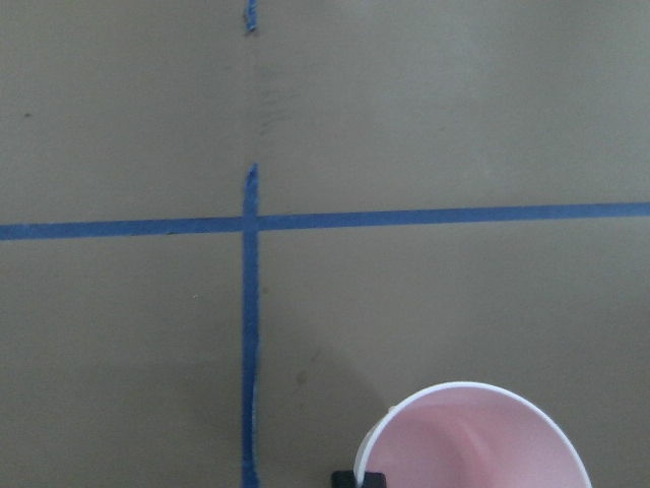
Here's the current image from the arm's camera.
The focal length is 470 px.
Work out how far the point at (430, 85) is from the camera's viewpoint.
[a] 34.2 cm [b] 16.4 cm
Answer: a
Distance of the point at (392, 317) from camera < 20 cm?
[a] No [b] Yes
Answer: a
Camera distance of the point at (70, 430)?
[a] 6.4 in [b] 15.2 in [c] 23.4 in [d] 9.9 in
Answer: d
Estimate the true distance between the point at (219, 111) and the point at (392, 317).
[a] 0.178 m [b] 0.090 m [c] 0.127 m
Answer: a
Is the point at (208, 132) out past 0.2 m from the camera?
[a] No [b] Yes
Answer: b
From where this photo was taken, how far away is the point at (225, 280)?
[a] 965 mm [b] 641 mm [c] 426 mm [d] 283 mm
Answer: d
